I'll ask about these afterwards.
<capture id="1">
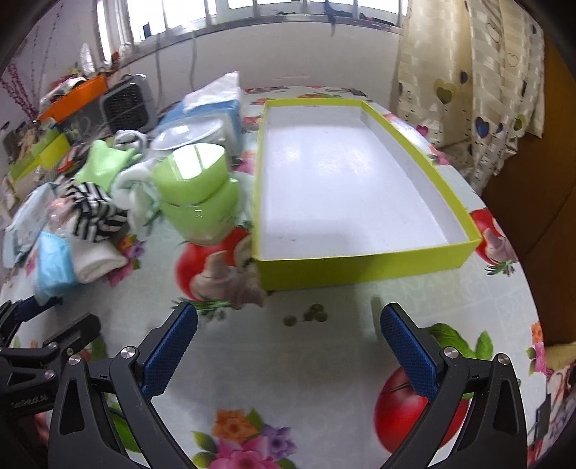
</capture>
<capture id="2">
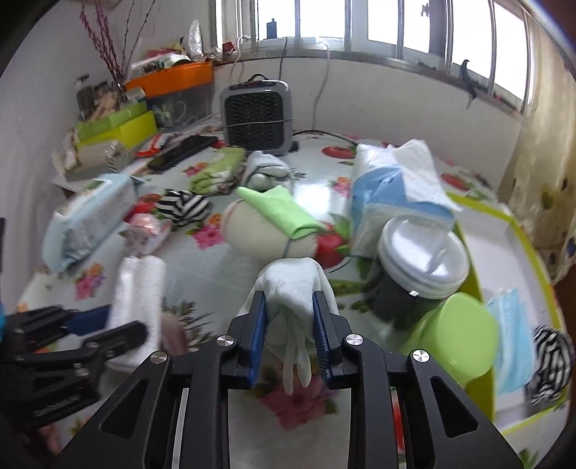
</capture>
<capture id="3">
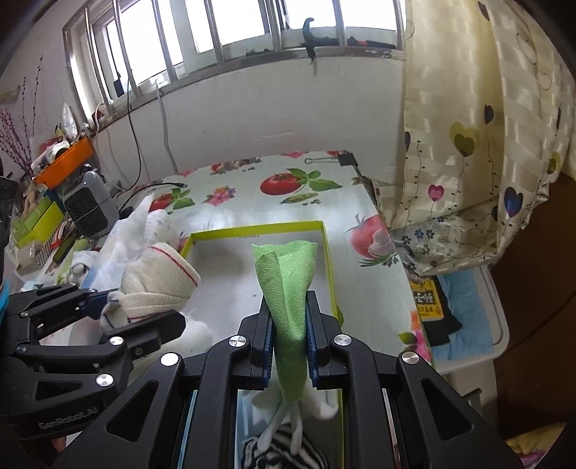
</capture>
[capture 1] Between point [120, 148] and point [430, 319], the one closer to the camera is point [430, 319].
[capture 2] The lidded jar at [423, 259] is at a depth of 0.119 metres.
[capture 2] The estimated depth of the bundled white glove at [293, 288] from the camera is 0.114 metres.
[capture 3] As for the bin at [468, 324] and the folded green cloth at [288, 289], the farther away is the bin.
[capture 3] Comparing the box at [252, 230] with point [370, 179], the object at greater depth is point [370, 179].
